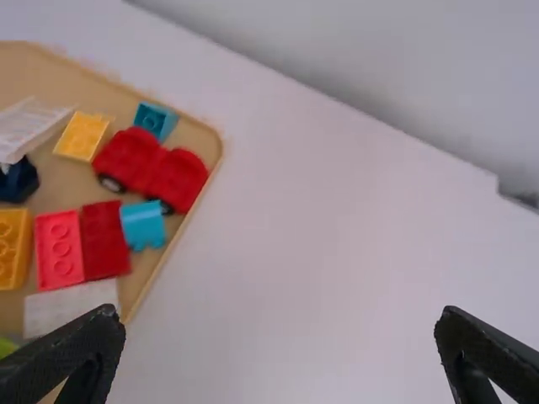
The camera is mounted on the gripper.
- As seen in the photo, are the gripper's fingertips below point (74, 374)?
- No
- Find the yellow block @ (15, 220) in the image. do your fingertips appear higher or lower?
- Lower
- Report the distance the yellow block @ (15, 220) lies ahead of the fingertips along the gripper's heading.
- 15.7 centimeters
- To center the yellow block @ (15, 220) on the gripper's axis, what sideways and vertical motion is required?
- Left by 20.9 centimeters / down by 5.3 centimeters
